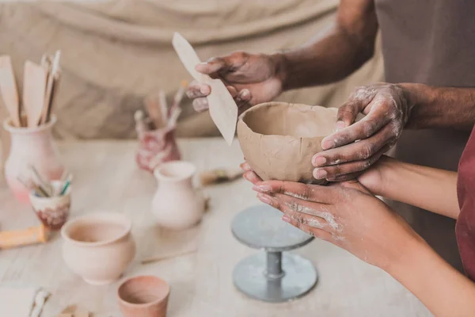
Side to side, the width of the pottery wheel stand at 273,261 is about 0.5ft.
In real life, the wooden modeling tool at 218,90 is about 0.6ft long.
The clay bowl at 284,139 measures 0.5ft across.
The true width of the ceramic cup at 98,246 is 0.4ft.
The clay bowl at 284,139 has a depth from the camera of 4.2ft.
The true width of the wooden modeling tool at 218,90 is 0.1ft.
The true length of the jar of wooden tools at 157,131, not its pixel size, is 0.7ft.
